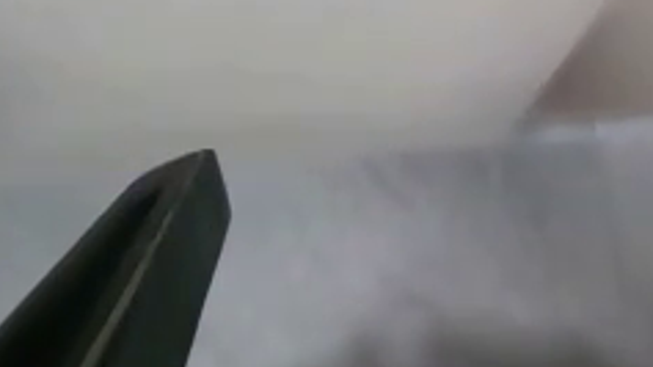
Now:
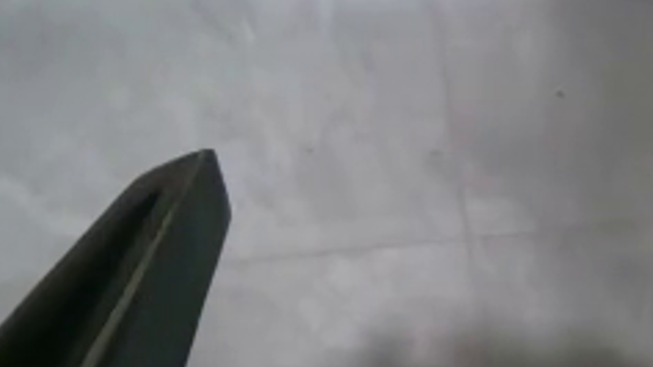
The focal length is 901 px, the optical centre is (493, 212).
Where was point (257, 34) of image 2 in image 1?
[432, 200]
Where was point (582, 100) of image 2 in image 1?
out of view
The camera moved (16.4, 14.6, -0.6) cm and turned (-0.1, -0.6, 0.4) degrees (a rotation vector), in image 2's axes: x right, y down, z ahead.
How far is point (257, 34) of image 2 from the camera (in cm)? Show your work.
Match in image 1: (432, 200)
Lens distortion: small
Corrected for the turn = (432, 200) rotated by (0.1, 0.6, -0.4) degrees = (441, 199)
Disparity in x = 441 - 257 = 184 px
Pixels from centre = 441 - 493 = -52 px
Depth = (focal length · move right - pixels from centre · move ahead) / disparity = (901 · 16.4 - (-52) · (-0.6)) / 184 = (14776.4 - 31.2) / 184 = 14745.2 / 184 = 80.1 cm
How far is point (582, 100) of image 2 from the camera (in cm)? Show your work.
Match in image 1: out of view, so can't triangulate
Estimated depth ≈ 86.2 cm
